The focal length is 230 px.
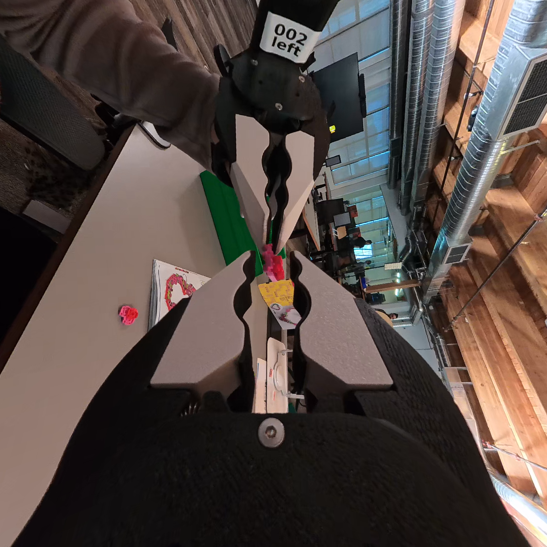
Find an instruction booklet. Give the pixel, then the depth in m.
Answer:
[174, 287], 0.404 m

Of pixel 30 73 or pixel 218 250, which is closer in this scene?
pixel 30 73

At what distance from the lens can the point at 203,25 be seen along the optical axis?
8.350ft

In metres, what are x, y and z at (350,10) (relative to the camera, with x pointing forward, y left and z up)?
(4.926, -1.654, 5.653)

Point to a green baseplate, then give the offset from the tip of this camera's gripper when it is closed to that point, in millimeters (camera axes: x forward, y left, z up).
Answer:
(228, 213), offset (391, 107, 129)

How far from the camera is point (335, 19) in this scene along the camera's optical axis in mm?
4776

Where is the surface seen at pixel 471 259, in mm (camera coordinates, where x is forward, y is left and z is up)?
(4423, -3807, 261)

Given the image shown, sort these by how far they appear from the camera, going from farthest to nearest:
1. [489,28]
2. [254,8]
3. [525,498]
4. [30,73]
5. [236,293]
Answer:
1. [254,8]
2. [525,498]
3. [489,28]
4. [30,73]
5. [236,293]

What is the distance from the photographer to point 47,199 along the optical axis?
65.0 cm

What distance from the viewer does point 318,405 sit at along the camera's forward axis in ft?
0.193

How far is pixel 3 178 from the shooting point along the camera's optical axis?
814mm

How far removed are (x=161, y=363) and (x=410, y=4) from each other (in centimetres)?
743.2

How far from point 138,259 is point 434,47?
5.470 m

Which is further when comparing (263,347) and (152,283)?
(263,347)

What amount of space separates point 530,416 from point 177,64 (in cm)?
646.5

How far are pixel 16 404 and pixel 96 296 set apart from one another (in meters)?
0.123

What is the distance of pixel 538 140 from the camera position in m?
2.383

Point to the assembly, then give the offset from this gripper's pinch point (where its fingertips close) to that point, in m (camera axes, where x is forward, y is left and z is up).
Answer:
(273, 265), offset (-0.006, -0.001, -0.008)

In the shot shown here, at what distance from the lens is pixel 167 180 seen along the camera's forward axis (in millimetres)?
451

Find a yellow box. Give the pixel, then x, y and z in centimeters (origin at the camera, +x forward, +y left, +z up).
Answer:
[276, 291], at (73.5, -1.0, -5.8)

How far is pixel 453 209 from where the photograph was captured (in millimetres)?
3502
